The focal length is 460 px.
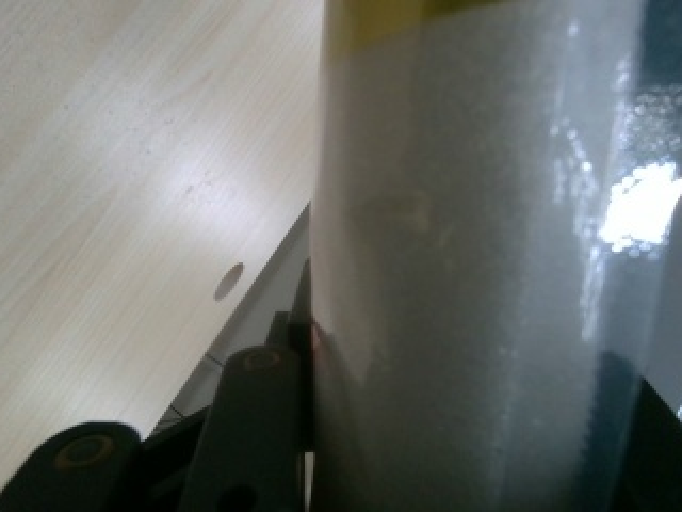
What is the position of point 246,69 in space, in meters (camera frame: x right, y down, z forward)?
(-0.063, -0.124, 0.309)

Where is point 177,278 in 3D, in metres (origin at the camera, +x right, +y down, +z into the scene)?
(-0.138, 0.019, 0.398)

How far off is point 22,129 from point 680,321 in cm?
187.1

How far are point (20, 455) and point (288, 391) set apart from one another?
0.360 meters

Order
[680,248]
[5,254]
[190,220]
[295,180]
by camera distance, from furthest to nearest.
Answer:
[680,248]
[295,180]
[190,220]
[5,254]

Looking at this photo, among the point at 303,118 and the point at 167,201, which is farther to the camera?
the point at 303,118

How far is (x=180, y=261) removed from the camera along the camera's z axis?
0.383 m

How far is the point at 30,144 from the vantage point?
19.5cm

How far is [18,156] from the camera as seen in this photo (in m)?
0.193

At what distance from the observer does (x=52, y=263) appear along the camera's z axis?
247 millimetres

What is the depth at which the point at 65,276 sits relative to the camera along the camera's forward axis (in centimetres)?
26.3

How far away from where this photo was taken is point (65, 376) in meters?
0.323

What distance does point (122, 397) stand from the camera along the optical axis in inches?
17.22

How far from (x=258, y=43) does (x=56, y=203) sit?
6.38 inches

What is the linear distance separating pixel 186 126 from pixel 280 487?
0.270 meters

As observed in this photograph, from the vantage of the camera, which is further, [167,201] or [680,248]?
[680,248]

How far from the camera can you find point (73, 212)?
24.1 cm

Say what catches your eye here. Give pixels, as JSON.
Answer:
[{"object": "bag", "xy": [482, 265]}]
